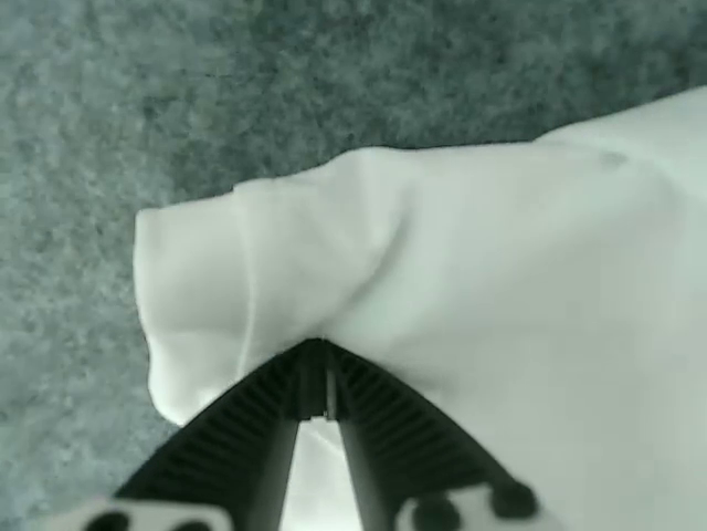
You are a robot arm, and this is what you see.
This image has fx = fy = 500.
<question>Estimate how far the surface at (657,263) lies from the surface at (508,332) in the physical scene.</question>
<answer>about 4.1 centimetres</answer>
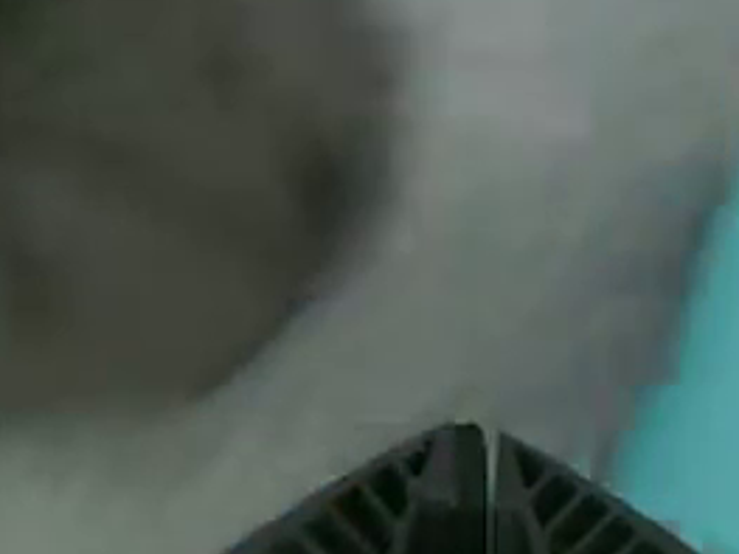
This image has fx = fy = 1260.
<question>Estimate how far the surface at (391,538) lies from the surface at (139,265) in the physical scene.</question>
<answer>about 23.1 centimetres</answer>
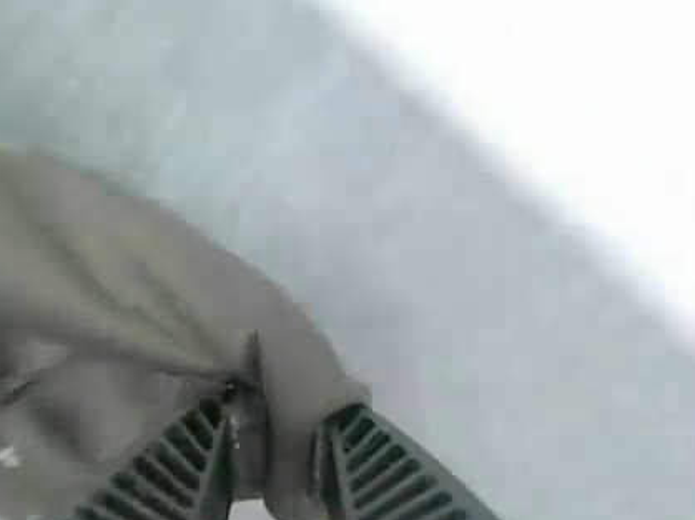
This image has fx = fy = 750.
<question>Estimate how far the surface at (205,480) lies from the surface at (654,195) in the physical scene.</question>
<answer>about 44.6 centimetres</answer>
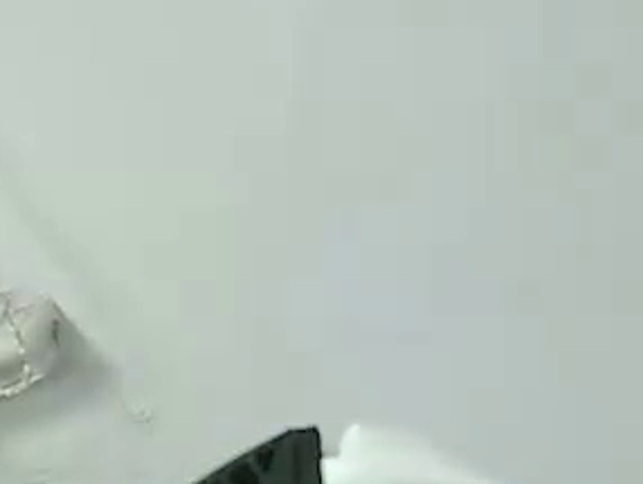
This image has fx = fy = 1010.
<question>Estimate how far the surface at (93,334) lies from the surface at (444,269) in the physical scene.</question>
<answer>about 21.9 centimetres</answer>
